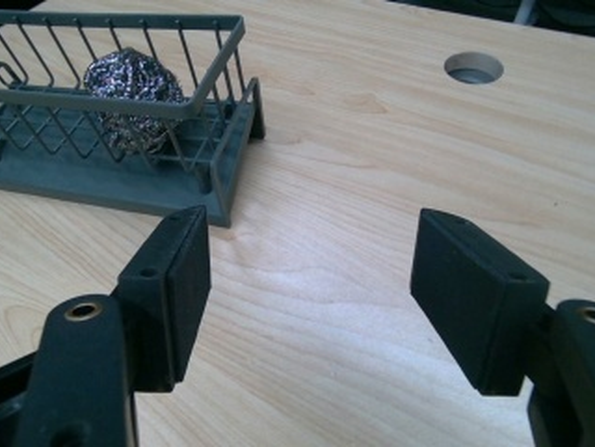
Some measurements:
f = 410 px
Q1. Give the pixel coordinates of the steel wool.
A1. (x=131, y=77)

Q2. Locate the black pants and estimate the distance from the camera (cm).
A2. This photo doesn't show any black pants.

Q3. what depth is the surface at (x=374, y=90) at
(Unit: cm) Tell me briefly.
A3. Roughly 35.9 cm.

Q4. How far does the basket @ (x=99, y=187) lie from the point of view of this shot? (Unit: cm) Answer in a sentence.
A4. The depth is 29.5 cm.

